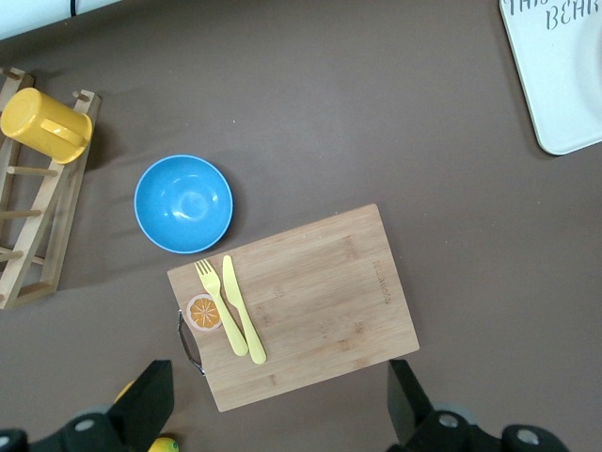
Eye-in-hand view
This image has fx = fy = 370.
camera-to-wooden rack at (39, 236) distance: 48 centimetres
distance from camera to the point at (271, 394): 56 centimetres
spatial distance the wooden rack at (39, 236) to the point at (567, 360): 80 centimetres
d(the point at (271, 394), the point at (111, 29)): 59 centimetres
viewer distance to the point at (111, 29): 52 centimetres
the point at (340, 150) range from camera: 54 centimetres
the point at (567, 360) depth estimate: 57 centimetres
